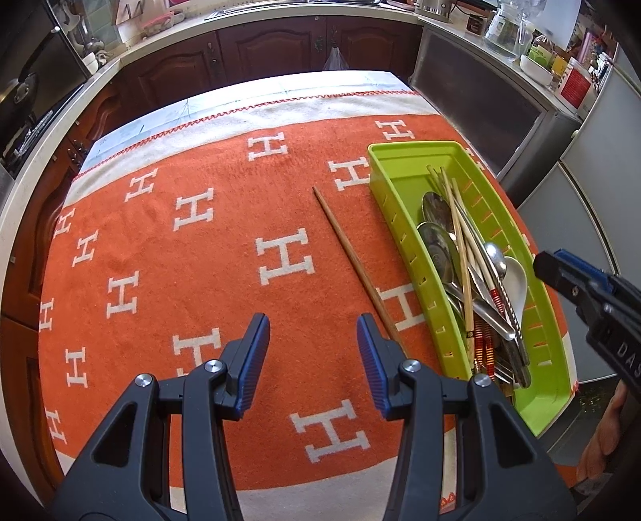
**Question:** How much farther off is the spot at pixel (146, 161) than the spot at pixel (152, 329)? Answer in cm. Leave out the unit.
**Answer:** 9.8

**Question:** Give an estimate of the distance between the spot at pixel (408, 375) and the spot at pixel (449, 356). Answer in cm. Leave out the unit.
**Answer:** 10.8

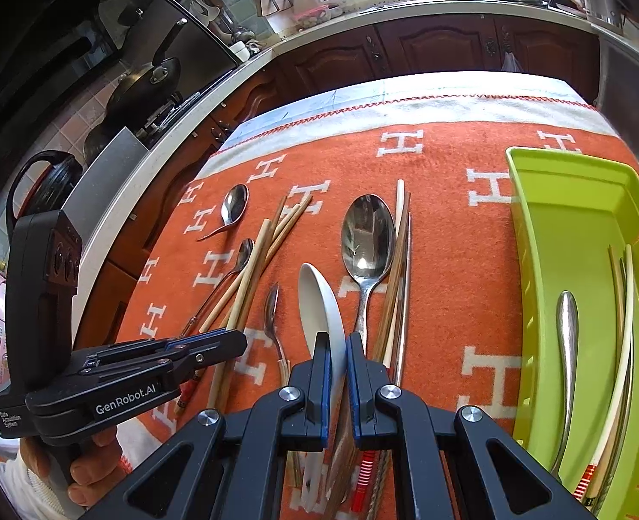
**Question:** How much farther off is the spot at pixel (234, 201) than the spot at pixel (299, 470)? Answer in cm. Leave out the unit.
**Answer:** 17.7

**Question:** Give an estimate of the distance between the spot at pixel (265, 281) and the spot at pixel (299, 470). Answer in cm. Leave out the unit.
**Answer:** 14.9

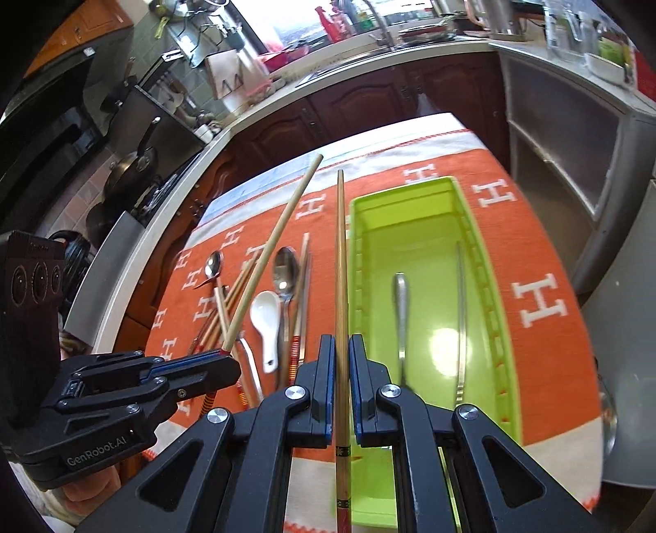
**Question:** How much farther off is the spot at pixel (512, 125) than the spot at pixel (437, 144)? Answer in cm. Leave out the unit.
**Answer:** 28.8

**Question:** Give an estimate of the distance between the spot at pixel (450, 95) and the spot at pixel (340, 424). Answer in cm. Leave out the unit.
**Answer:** 104.2

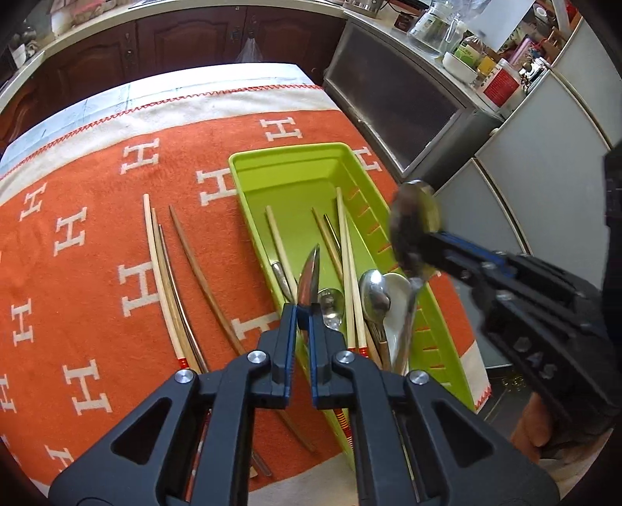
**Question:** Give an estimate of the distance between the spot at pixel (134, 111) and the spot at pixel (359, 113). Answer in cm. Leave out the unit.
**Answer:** 72.6

